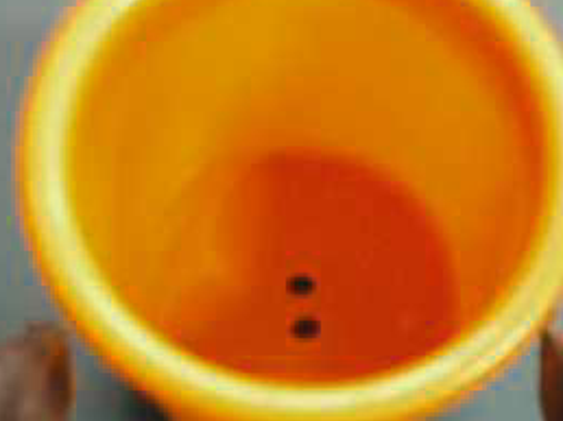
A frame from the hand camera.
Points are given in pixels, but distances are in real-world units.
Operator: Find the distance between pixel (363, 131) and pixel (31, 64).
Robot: about 5.7 cm
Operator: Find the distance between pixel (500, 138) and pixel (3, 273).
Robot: about 7.6 cm
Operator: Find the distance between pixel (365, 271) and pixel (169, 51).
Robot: about 4.8 cm
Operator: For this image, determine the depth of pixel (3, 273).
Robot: about 19.1 cm
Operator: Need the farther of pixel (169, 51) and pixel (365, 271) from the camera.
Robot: pixel (365, 271)
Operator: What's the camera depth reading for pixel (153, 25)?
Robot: about 14.5 cm
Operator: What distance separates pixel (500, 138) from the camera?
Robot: about 15.0 cm
